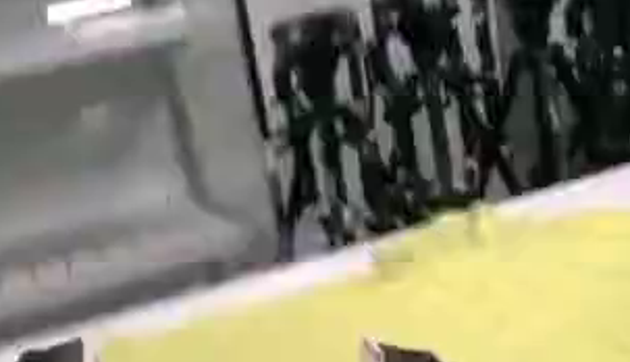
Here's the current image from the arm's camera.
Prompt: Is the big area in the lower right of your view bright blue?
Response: No, the big area in the lower right is yellow.

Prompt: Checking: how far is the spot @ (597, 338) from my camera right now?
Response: 1.5 feet

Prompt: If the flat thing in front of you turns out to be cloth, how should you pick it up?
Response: Pinch an edge and lift gently.

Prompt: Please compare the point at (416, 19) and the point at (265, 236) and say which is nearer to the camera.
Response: the point at (265, 236)

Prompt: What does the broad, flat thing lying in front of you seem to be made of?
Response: It looks like it could be fabric, though the blur makes it hard to be certain.

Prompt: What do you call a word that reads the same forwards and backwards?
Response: A palindrome

